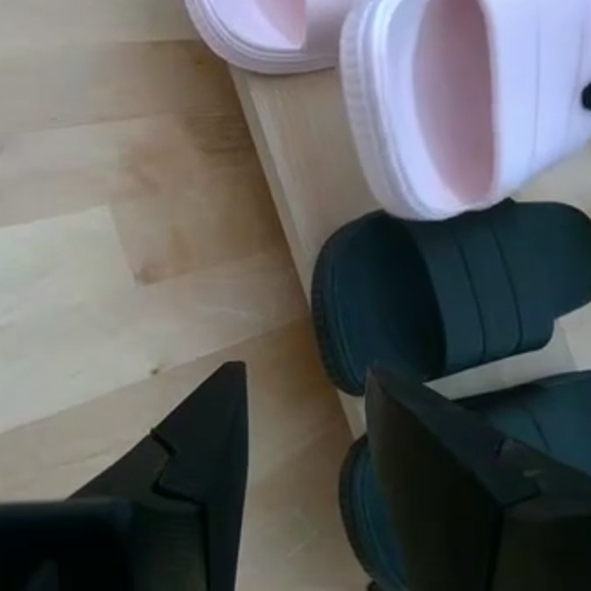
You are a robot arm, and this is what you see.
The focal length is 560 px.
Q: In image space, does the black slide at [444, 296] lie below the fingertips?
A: no
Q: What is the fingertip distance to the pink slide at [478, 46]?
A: about 0.164 meters
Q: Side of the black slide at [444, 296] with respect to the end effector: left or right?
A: right
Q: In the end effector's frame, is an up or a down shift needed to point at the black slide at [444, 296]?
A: down
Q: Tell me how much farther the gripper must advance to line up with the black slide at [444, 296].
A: about 0.161 meters
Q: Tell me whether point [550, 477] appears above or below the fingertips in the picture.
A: below
